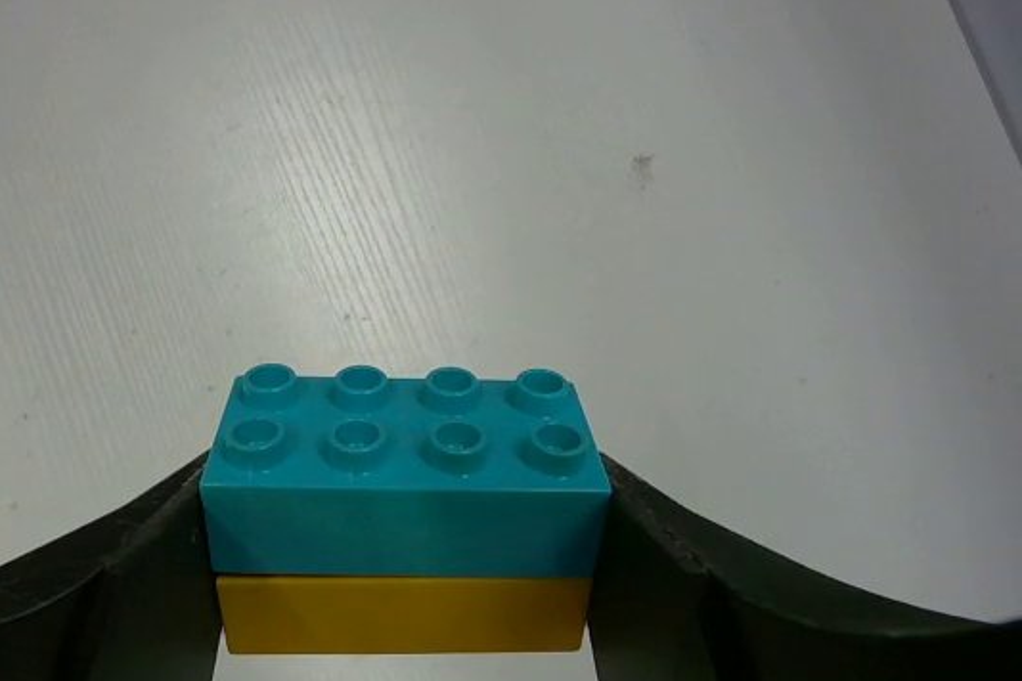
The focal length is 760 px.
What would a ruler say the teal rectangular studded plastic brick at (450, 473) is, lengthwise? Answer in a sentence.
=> It comes to about 63 mm.
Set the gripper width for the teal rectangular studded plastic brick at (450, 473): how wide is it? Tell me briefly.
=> About 35 mm, judging by the image.
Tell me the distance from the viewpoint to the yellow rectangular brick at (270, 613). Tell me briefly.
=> About 127 mm.
